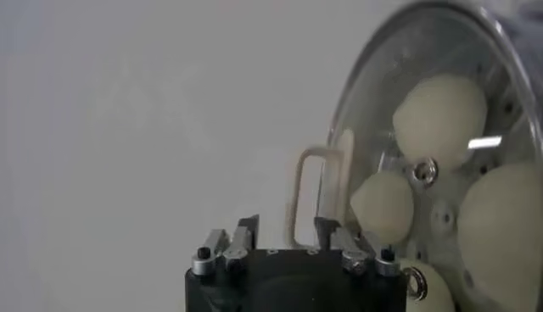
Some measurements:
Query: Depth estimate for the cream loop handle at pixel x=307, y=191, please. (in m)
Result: Close to 0.523 m.
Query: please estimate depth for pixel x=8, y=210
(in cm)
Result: The camera is 45.3 cm from pixel x=8, y=210.
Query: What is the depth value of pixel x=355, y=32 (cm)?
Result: It's roughly 56.4 cm from the lens.
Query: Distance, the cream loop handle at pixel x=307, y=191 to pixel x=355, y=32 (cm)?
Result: Approximately 33.5 cm.
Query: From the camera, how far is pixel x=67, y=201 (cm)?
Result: Estimated at 46.6 cm.
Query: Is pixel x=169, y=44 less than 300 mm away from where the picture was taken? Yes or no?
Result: No.
